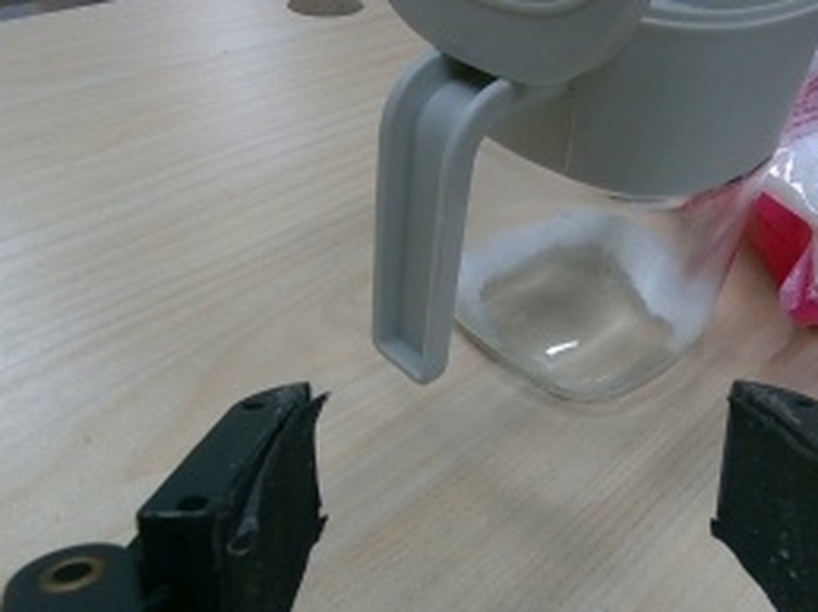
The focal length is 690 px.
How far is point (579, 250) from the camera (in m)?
0.17
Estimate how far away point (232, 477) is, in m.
0.07
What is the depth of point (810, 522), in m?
0.08
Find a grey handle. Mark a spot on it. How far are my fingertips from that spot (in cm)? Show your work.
Where the fingertips would meet: at (525, 424), depth ≈ 11.4 cm
Grey handle: at (450, 102), depth ≈ 13.4 cm
Ahead = object depth - fingertip depth = 13.4 - 11.4 = 2.0 cm
Right of the fingertips ≈ -1.3 cm
Down from the fingertips ≈ -6.2 cm
Total distance = sqrt(ahead^2 + right^2 + down^2) = sqrt(2.0^2 + (-1.3)^2 + (-6.2)^2) = 6.6 cm
